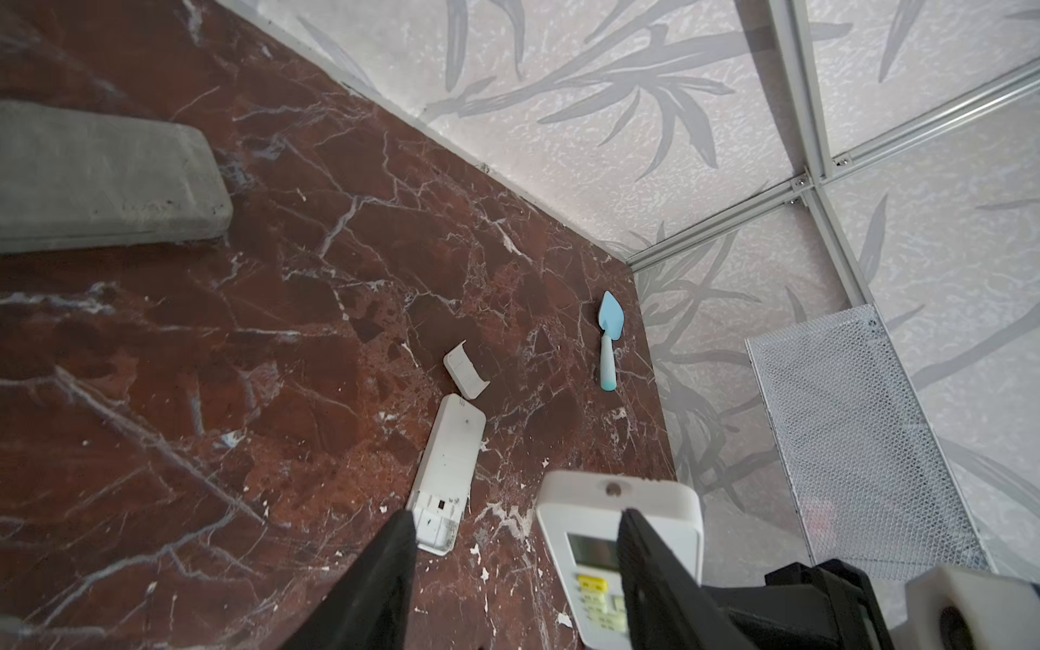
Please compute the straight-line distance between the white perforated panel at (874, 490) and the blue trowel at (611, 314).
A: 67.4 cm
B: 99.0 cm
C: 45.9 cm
C

